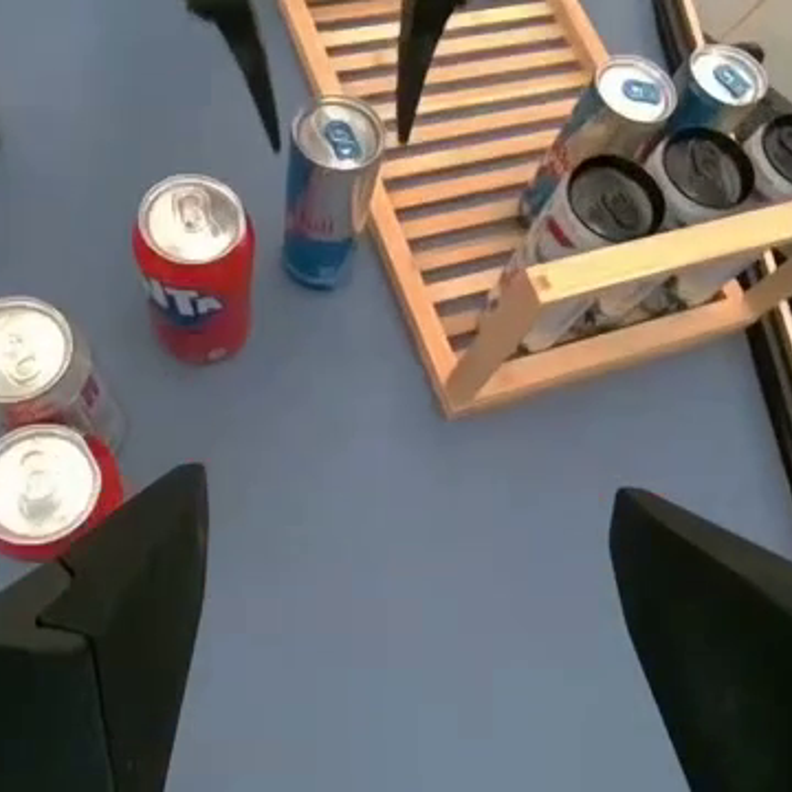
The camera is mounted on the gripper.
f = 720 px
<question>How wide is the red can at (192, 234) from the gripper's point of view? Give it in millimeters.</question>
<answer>~58 mm</answer>
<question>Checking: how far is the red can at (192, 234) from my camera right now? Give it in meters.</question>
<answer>~0.368 m</answer>
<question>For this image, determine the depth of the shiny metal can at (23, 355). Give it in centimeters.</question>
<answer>~33.0 cm</answer>
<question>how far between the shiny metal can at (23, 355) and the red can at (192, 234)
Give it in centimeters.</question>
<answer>~10.1 cm</answer>
